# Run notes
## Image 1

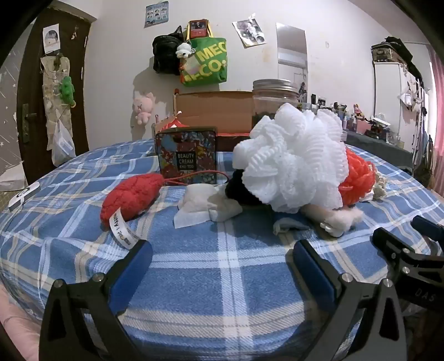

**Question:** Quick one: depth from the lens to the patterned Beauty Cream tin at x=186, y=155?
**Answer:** approximately 19 cm

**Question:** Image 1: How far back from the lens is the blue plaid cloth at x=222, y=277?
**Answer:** approximately 9 cm

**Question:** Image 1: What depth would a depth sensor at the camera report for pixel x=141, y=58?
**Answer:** approximately 95 cm

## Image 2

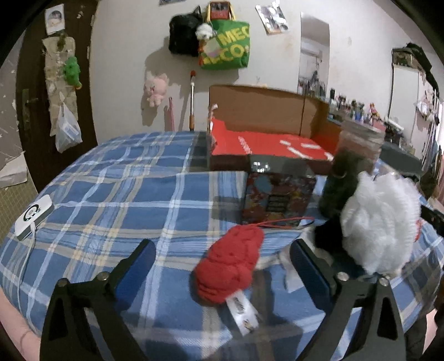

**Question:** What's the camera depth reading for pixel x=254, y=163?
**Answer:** approximately 16 cm

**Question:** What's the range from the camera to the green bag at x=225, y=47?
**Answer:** approximately 77 cm

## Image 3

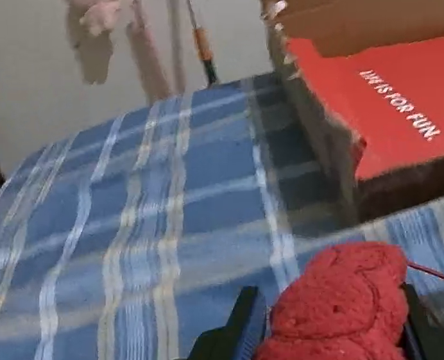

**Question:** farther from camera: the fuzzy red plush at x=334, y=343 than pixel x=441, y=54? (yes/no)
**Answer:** no

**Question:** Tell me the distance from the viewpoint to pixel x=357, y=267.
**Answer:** approximately 10 cm

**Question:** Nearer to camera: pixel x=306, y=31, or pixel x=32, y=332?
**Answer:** pixel x=32, y=332

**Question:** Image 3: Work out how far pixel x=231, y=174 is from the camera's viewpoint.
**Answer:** approximately 28 cm

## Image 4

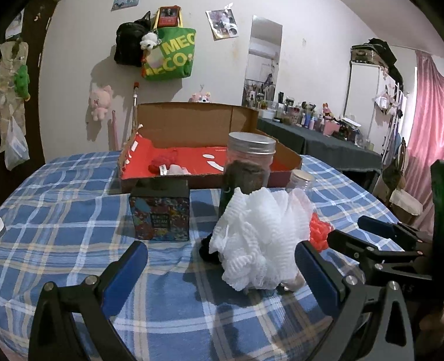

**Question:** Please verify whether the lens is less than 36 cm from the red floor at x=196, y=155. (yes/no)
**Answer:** no

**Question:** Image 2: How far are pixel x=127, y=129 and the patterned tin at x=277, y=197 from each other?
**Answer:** approximately 148 cm

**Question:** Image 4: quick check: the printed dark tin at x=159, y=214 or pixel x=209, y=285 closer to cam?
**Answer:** pixel x=209, y=285

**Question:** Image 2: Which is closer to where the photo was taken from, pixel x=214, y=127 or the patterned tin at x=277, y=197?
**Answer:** the patterned tin at x=277, y=197

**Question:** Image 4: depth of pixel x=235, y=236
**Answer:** approximately 14 cm

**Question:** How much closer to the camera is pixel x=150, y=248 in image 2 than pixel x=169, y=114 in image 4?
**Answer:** 37 cm

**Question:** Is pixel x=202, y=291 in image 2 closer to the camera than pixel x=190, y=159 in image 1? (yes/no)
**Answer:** yes

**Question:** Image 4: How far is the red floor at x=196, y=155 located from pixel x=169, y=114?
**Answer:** approximately 15 cm

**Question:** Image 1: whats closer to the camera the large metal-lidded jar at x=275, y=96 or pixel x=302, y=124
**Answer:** pixel x=302, y=124

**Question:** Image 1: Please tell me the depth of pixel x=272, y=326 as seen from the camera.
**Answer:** approximately 6 cm

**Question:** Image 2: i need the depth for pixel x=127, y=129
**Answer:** approximately 123 cm

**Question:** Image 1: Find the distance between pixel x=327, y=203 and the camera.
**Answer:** approximately 10 cm

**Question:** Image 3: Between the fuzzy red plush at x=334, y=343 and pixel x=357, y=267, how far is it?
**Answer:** approximately 3 cm

